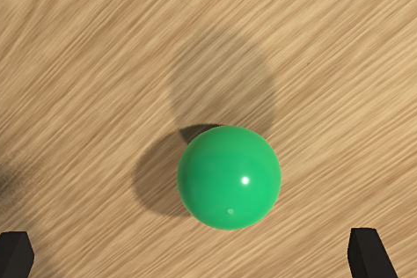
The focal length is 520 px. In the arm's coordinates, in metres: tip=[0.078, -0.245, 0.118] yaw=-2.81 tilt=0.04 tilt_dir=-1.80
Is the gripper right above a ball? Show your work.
Ball: pixel (229, 177)
Spot straight below the gripper: (201, 23)
Error right in the picture ≈ 0.012 m
Error up in the picture ≈ -0.058 m
Picture right, in the arm's axes = (cos(yaw), sin(yaw)) = (cos(-2.81), sin(-2.81)) = (-0.946, -0.326)
Picture up, in the arm's axes = (-sin(yaw), cos(yaw)) = (0.326, -0.946)
Move = error right × picture right + error up × picture up = 0.012 × (-0.946, -0.326) + (-0.058) × (0.326, -0.946) = (-0.030, 0.051) m
Goal = tip + move = (0.078, -0.245) + (-0.030, 0.051) = (0.048, -0.194) m
Length of the move = √((-0.030)² + 0.051²) = 0.059 m
Lined up (within 0.02 m)? 0.059 ≥ 0.02, so no
